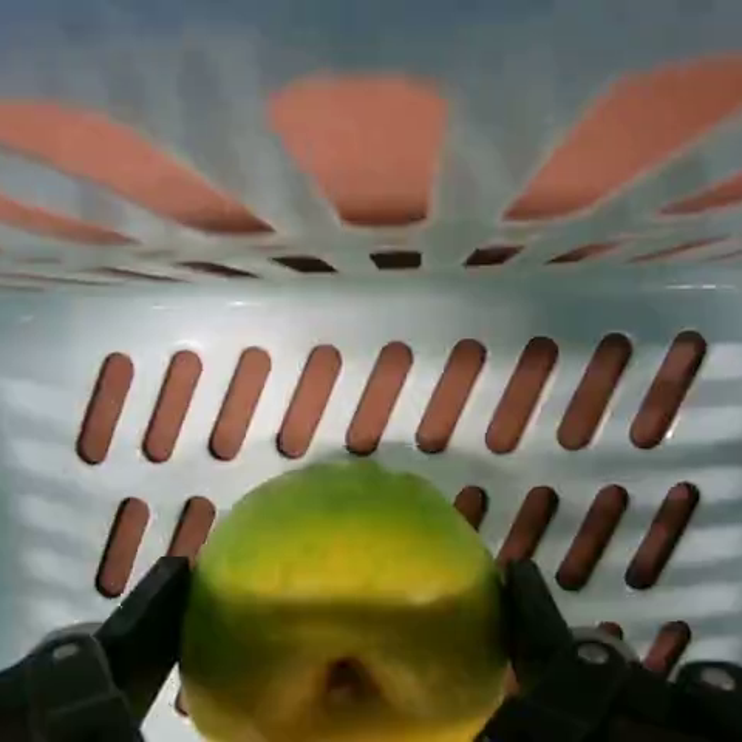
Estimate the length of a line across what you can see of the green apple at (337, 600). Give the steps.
True span ≈ 6.7 cm
Edges: (189, 600), (500, 600)
Span in pixels = 500 - 189 = 311 px
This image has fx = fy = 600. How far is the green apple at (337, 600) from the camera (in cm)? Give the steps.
Depth = focal length * true span / span in pixels = 600 * 6.7 / 311 = 12.9 cm
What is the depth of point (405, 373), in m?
0.184
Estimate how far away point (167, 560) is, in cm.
13.9
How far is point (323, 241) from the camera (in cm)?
9.7
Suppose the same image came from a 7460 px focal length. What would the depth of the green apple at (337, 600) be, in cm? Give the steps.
Depth = focal length * true span / span in pixels = 7460 * 6.7 / 311 = 160.7 cm
